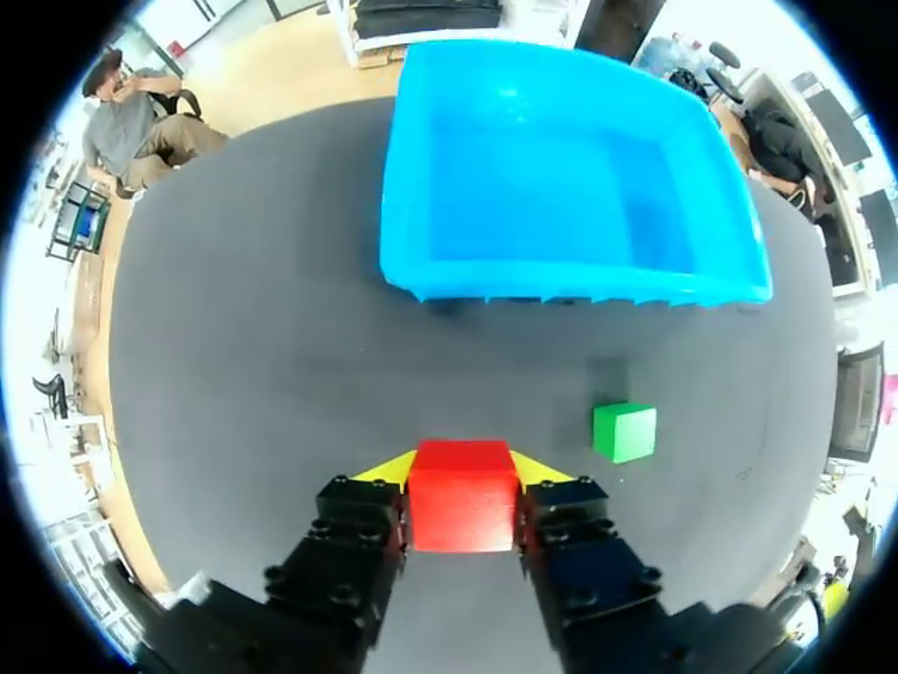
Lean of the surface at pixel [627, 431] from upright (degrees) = 88
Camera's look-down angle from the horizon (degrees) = 85
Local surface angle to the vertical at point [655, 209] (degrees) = 89
